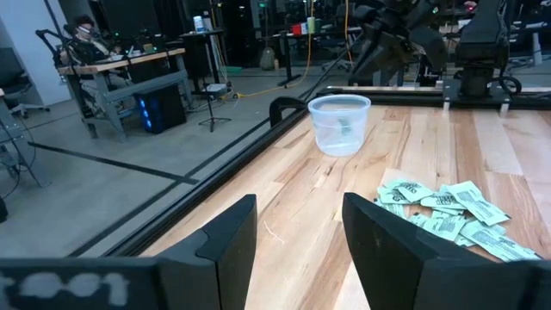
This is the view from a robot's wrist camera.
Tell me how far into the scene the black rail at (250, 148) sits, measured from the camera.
52.3 centimetres, roughly.

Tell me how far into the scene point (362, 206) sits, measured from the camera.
9.1 centimetres, roughly.

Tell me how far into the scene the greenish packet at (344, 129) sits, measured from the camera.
45.4 centimetres, roughly.

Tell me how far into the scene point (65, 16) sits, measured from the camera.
390.5 centimetres, roughly.

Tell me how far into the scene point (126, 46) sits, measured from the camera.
278.9 centimetres, roughly.

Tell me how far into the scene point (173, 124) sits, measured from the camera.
336.4 centimetres, roughly.

